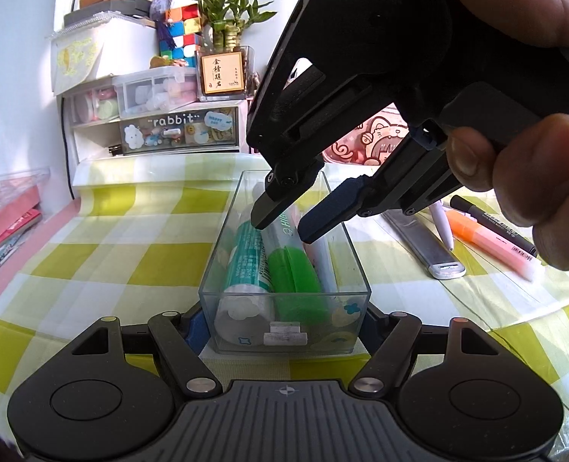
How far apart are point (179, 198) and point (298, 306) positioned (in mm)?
232

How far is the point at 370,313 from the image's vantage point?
0.364 feet

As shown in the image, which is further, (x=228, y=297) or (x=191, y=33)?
(x=191, y=33)

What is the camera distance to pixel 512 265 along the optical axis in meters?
0.18

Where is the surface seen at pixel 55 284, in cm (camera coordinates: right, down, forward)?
(-17.9, 4.1, 16.5)

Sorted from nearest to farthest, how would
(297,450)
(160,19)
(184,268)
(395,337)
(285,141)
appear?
(297,450)
(395,337)
(285,141)
(184,268)
(160,19)

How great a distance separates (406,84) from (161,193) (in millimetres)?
281

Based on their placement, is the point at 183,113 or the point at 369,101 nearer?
the point at 369,101

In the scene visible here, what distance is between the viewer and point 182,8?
0.945 ft

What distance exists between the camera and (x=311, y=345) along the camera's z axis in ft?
0.41

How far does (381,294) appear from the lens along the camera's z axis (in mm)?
170

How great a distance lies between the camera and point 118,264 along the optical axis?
194 millimetres

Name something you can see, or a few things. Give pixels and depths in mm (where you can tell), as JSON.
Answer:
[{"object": "black marker", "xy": [492, 223], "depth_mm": 228}, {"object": "teal-label tube", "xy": [245, 261]}, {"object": "green highlighter", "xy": [291, 268], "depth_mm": 133}, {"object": "checked cloth", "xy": [109, 261], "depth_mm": 196}, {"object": "white pen", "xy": [323, 261]}, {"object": "clear box", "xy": [357, 253]}]

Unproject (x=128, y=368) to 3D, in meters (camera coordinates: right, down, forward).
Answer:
(-0.041, 0.036, 0.060)

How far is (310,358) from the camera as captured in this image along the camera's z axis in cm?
13.0

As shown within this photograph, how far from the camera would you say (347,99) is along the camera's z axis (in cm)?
8.9

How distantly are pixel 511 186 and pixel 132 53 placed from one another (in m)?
0.35

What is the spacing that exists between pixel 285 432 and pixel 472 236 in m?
0.25
